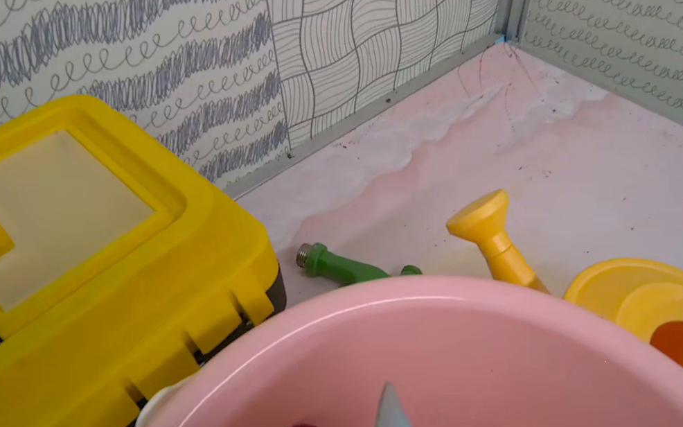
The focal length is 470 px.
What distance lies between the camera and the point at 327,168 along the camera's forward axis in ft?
1.658

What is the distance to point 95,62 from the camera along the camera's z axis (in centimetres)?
37.0

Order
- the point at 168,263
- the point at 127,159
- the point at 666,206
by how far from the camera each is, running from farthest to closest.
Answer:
the point at 666,206, the point at 127,159, the point at 168,263

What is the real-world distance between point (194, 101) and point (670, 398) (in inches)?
16.19

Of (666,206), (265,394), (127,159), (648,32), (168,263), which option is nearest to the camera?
(265,394)

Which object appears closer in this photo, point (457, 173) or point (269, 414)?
point (269, 414)

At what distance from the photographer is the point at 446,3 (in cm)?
60.7

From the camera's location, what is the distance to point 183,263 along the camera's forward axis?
208 mm

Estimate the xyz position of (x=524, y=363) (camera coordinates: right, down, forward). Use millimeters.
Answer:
(72, 55, 177)

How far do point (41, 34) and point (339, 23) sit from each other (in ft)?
0.905

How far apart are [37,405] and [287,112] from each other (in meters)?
0.387

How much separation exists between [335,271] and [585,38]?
1.657ft

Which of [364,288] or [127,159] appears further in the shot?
[127,159]

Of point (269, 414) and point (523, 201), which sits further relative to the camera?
point (523, 201)

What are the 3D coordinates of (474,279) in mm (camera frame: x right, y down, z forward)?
(51, 24, 175)

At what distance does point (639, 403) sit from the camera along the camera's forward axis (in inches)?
5.92

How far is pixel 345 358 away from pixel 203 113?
0.331 meters

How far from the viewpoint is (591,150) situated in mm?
497

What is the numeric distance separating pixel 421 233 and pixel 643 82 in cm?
40.9

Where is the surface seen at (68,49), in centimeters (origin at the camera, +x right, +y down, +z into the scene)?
(-19.7, -11.0, 35.4)

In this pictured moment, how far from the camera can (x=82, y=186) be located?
0.771ft

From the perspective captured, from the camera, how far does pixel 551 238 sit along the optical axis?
42.3 centimetres

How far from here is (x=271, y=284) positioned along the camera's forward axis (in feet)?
0.791
